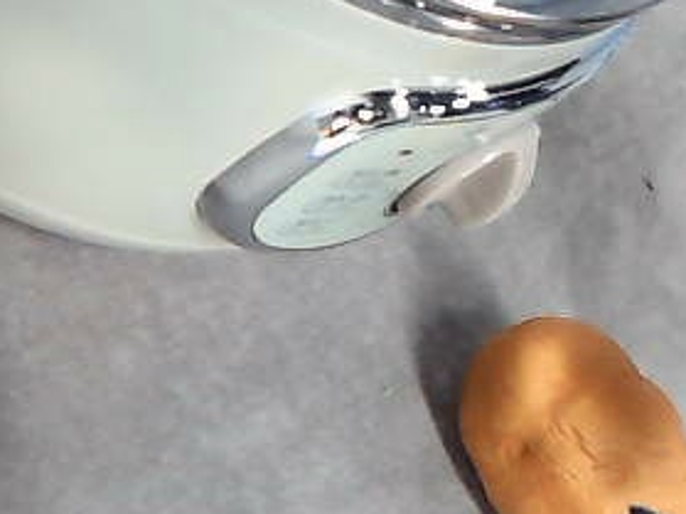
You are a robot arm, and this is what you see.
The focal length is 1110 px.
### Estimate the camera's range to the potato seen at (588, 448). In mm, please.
about 341mm

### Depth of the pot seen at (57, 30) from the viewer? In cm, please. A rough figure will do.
about 20cm

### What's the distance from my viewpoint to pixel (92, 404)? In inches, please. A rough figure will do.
about 11in

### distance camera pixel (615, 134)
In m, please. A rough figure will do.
about 0.48m

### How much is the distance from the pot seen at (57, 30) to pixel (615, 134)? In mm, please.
about 319mm

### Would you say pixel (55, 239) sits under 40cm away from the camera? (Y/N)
Y

